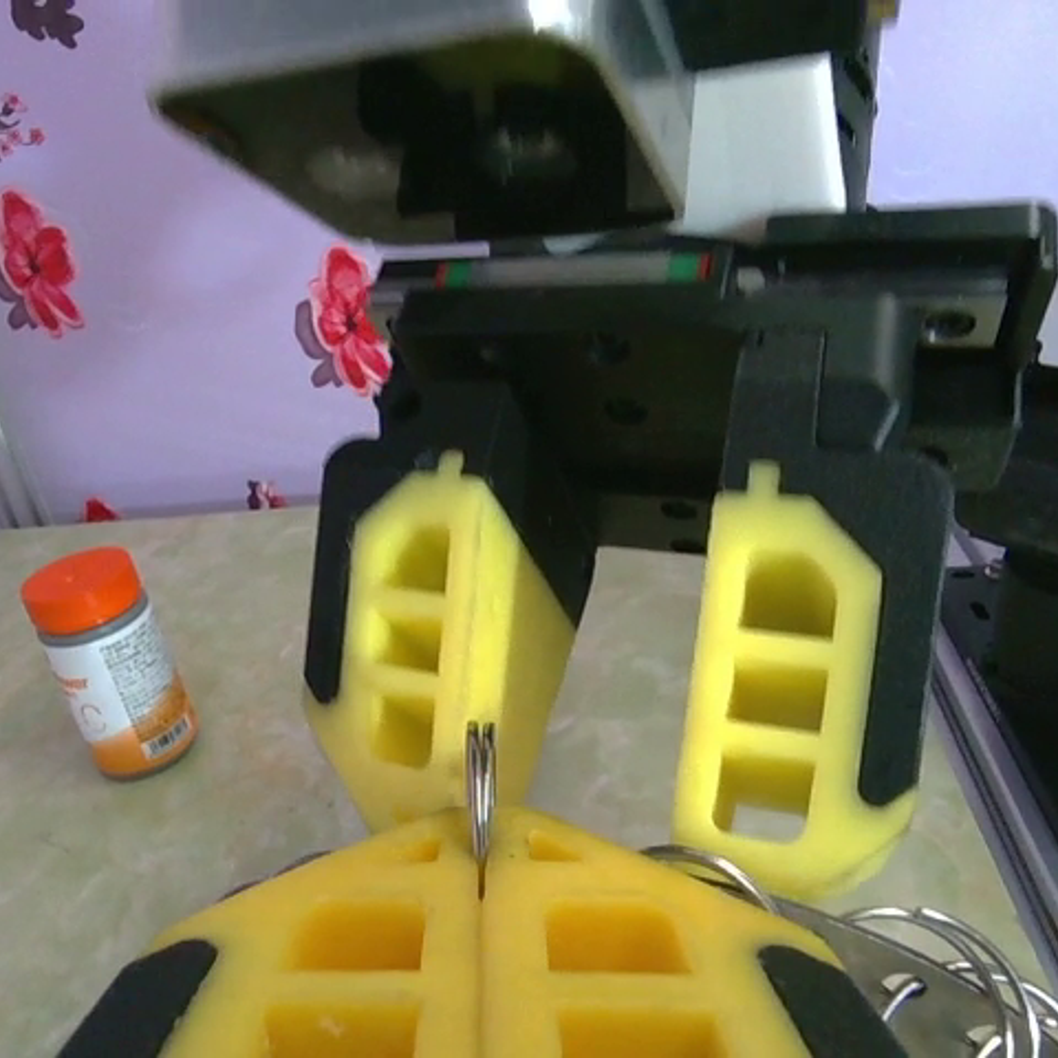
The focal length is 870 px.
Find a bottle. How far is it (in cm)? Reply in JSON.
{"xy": [87, 605], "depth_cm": 39.5}
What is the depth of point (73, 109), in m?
0.660
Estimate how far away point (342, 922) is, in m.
0.072
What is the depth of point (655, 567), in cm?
54.1
